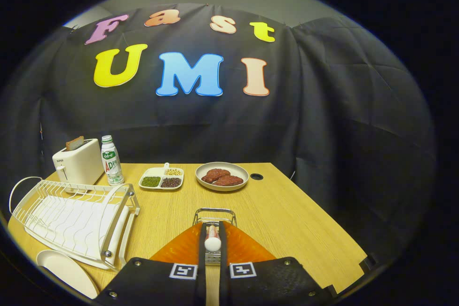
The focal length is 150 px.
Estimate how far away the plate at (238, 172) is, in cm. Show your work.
True size ≈ 19.7 cm
Edge pixels: (196, 176), (248, 176)
Apparent size = 248 − 196 = 52 px
Distance = focal length × true size / apparent size = 150 × 19.7 / 52 = 56.8 cm
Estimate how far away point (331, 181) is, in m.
0.672
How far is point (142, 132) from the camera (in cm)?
72.3
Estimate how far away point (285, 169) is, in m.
0.961
